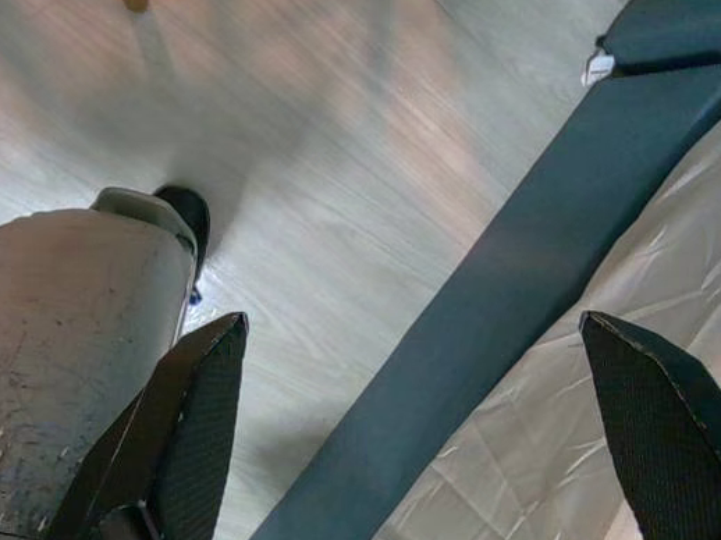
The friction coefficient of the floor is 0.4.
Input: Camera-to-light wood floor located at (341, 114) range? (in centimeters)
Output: Close to 65.7 cm.
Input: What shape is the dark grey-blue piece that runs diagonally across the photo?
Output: A long, straight strip
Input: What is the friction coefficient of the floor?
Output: 0.4
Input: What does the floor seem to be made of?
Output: It seems to be made of light wood or a wood-look laminate.
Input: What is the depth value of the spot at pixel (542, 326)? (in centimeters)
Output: 55.1 cm, roughly.
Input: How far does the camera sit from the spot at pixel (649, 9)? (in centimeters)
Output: Estimated at 64.9 cm.
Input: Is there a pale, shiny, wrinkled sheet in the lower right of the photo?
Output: Yes, there is.
